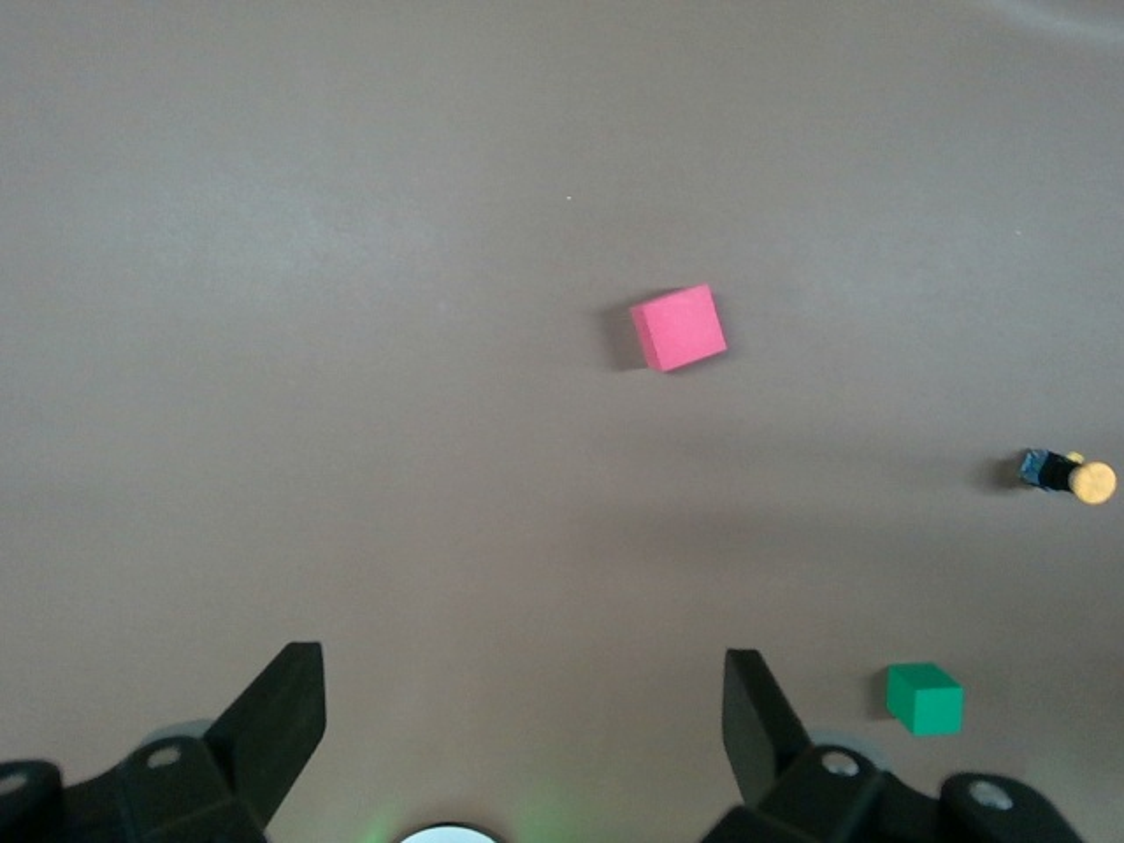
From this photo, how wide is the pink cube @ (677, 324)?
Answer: 0.067m or so.
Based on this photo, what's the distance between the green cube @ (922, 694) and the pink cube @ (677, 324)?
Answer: Best guess: 0.440m.
